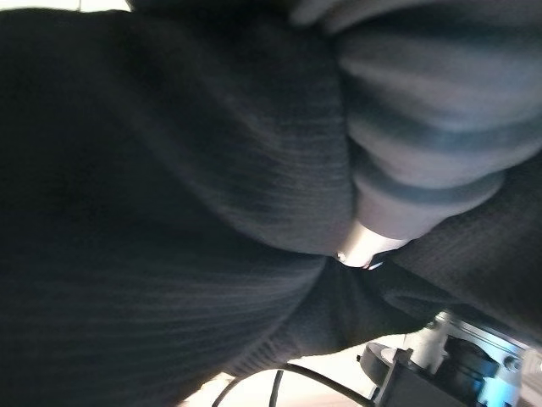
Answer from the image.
Out of the surface at (490, 363) and the surface at (514, 49), closest to the camera is the surface at (514, 49).
Along the camera's viewing axis, the surface at (72, 295) is five centimetres out.
Comparing how far the surface at (169, 236) and the surface at (522, 367) are from the camera, the farther is the surface at (522, 367).
The camera's distance to the surface at (102, 376) comes out to six centimetres.
Measured from the camera, the surface at (151, 283) is six centimetres away.
Measured in 3D, the distance from the surface at (490, 363) to the surface at (102, 376) is eighteen centimetres.
